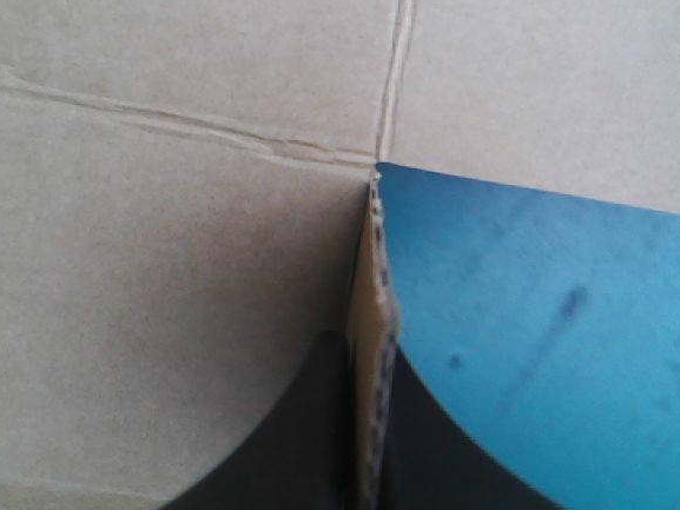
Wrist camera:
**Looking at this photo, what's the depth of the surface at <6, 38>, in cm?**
14.2 cm

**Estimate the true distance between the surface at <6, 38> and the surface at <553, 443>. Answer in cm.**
19.0 cm

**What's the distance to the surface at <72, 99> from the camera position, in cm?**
14.8 cm

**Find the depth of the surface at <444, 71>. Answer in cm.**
14.9 cm

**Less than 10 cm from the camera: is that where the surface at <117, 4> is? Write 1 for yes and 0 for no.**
0

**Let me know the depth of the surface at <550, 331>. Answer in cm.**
17.5 cm

